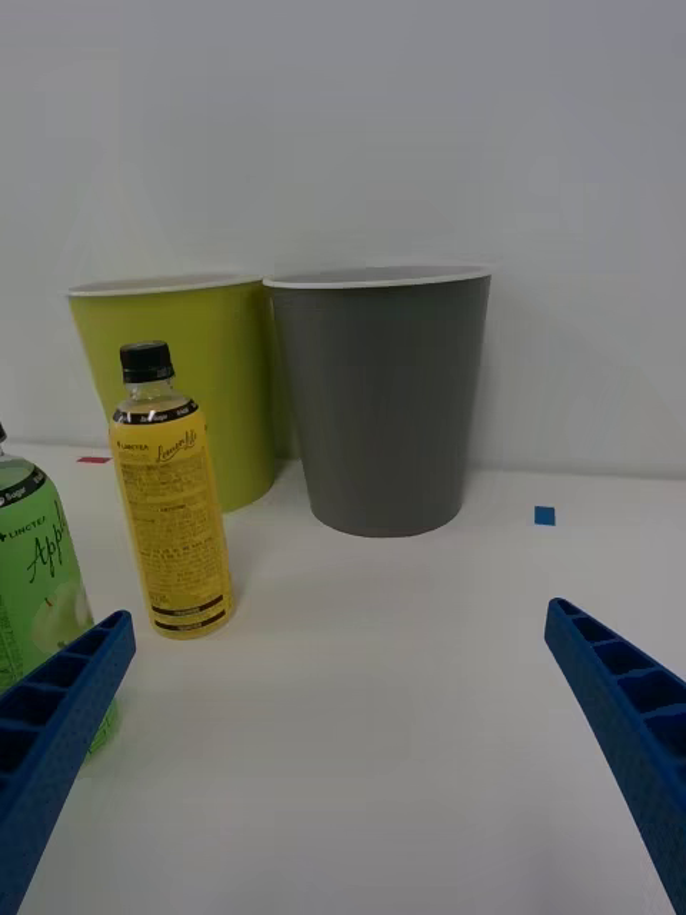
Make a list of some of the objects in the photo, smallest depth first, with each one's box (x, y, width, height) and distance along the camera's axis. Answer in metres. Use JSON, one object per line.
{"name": "green bottle", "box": [0, 425, 117, 330], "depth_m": 0.271}
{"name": "yellow bottle", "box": [110, 342, 124, 297], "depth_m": 0.345}
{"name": "gray bin", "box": [264, 267, 226, 269], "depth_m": 0.441}
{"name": "yellow-green bin", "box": [69, 274, 205, 236], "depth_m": 0.498}

